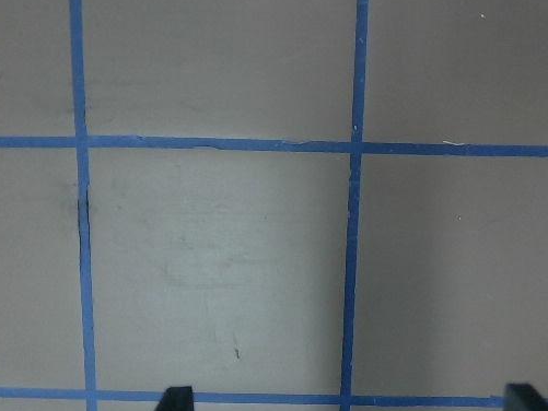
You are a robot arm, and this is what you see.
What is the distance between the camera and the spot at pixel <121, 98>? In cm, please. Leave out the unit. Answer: 44.9
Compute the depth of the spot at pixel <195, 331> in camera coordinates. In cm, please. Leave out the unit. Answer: 47.5
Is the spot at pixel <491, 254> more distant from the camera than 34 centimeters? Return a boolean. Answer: True
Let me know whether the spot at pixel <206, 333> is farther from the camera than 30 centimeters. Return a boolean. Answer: True
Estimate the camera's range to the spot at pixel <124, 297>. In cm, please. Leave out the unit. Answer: 47.4
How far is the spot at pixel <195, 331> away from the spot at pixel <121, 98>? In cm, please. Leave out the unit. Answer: 22.0
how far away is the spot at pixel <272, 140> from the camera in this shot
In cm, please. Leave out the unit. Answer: 44.6
